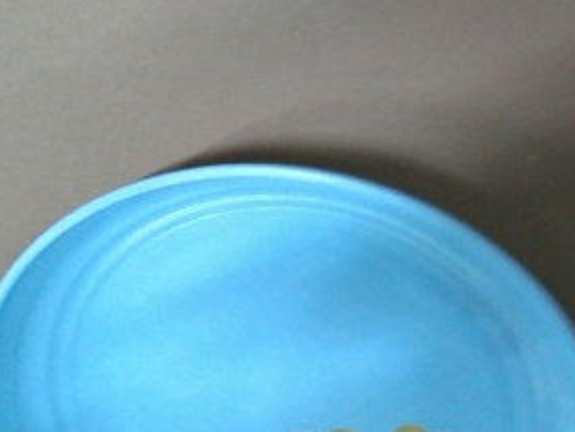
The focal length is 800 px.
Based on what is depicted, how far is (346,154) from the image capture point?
228 mm

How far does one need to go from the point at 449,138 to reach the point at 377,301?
0.054 meters

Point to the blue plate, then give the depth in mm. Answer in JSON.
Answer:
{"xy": [170, 336], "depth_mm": 261}

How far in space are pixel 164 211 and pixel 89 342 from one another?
0.058 m

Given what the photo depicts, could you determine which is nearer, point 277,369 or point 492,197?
point 492,197

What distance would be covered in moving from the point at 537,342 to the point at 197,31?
0.130 metres

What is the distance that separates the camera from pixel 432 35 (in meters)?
0.209

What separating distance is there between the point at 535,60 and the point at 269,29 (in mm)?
73

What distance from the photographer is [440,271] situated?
223 millimetres

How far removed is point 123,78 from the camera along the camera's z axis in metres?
0.235

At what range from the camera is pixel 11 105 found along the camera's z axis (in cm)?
24.8

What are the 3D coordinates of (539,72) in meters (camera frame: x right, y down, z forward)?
(0.068, -0.039, 0.206)

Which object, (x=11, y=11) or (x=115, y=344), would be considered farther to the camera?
(x=115, y=344)

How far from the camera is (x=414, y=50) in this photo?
0.212 meters

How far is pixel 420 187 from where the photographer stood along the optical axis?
0.744ft

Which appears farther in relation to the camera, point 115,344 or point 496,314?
point 115,344

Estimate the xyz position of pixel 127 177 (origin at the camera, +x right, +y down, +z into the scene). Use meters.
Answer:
(-0.047, -0.012, 0.249)

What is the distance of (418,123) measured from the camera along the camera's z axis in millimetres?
220
